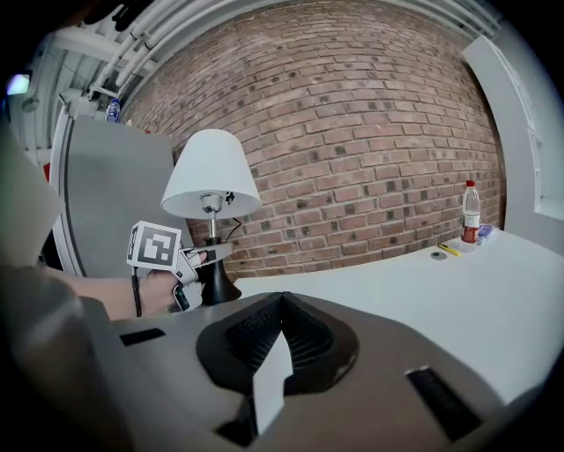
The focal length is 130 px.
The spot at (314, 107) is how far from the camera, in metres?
0.421 metres from the camera.
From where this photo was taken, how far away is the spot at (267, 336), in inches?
About 3.2 inches from the camera.
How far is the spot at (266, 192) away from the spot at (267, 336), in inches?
Close to 20.3 inches.
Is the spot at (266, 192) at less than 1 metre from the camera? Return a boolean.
True
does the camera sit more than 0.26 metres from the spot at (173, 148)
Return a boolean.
True
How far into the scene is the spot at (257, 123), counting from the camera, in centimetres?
Its depth is about 47.6 centimetres.
